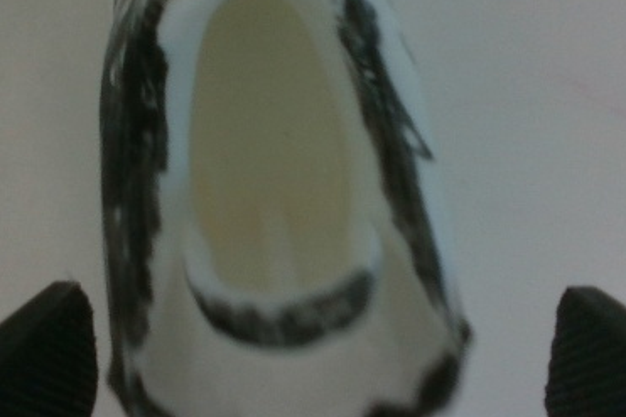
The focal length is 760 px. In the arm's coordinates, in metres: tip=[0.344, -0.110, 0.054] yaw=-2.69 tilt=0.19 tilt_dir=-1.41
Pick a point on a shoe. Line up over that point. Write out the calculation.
Shoe: pixel (275, 154)
Going straight down, the gripper lands at: (318, 346)
Offset right in the image ≈ -0.005 m
Offset up in the image ≈ 0.022 m
Image right, in the arm's axes = (cos(yaw), sin(yaw)) = (cos(-2.69), sin(-2.69)) = (-0.900, -0.436)
Image up, in the arm's axes = (-sin(yaw), cos(yaw)) = (0.436, -0.900)
Move = offset right * image right + offset up * image up = -0.005 * (-0.900, -0.436) + 0.022 * (0.436, -0.900) = (0.014, -0.018) m
Target = tip + move = (0.344, -0.110) + (0.014, -0.018) = (0.358, -0.128) m
Length of the move = sqrt(0.014^2 + (-0.018)^2) = 0.023 m
Lined up already (within 0.02 m)? 0.023 >= 0.02, so no
